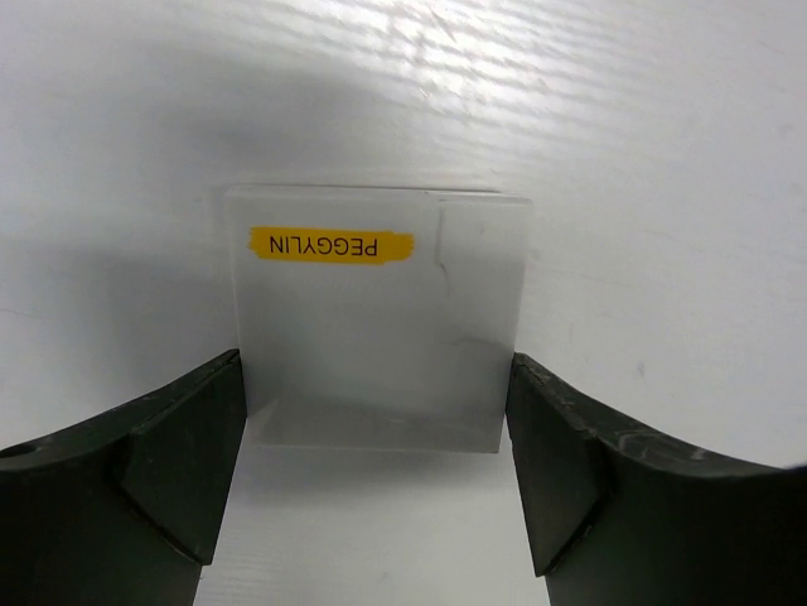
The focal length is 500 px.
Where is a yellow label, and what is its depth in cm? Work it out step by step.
Location: (304, 245)
Edges: (250, 242), (412, 249)
Size in pixels = √((412 - 250)² + (249 - 242)²) = 162 px
Actual size ≈ 4.0 cm
Distance from the camera = focal length · actual size / size in pixels = 500 · 4.0 / 162 = 12.3 cm
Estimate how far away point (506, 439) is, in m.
0.174
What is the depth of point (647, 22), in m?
0.127
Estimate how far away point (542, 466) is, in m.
0.108
